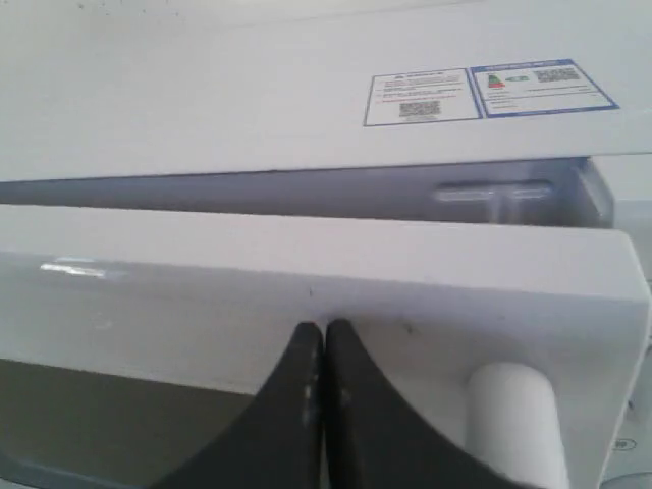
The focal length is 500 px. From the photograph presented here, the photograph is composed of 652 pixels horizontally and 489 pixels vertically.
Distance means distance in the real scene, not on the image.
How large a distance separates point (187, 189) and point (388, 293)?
10.4 cm

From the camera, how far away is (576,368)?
0.372ft

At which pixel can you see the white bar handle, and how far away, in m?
[514, 418], 0.104 m

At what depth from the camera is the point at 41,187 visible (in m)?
0.202

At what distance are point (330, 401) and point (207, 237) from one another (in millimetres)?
58

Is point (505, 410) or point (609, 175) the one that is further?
point (609, 175)

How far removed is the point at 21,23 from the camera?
0.471 metres

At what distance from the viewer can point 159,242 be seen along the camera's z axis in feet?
0.443

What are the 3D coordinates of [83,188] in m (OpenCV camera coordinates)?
(-0.095, -0.013, 0.199)

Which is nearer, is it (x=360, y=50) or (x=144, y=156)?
(x=144, y=156)

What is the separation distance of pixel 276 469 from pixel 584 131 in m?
0.156

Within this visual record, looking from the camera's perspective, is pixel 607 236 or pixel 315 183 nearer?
pixel 607 236

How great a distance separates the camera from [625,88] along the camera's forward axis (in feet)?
0.650

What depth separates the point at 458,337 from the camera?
0.379 ft

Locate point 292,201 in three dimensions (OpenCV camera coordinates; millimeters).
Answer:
(-11, -8, 184)

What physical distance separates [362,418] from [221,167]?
0.129 metres

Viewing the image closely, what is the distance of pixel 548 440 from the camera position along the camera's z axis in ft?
0.331

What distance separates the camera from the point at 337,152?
0.185m
